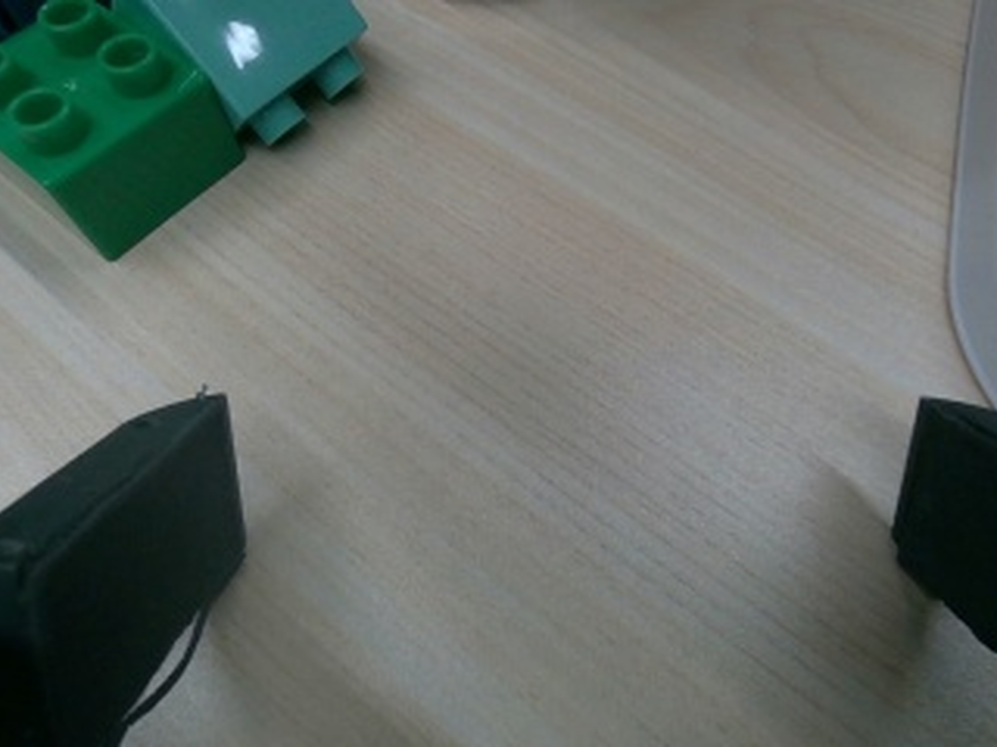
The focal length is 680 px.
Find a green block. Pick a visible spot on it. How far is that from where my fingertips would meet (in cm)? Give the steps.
Where the fingertips would meet: pixel (560, 412), depth ≈ 11.2 cm
Green block: pixel (82, 98), depth ≈ 11.0 cm
Ahead = object depth − fingertip depth = 11.0 − 11.2 = -0.2 cm
Right of the fingertips ≈ -7.8 cm
Down from the fingertips ≈ -5.1 cm
Distance = √(ahead² + right² + down²) = √((-0.2)² + (-7.8)² + (-5.1)²) = 9.3 cm
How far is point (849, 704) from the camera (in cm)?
8.7
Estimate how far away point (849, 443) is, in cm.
10.4
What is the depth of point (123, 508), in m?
0.060
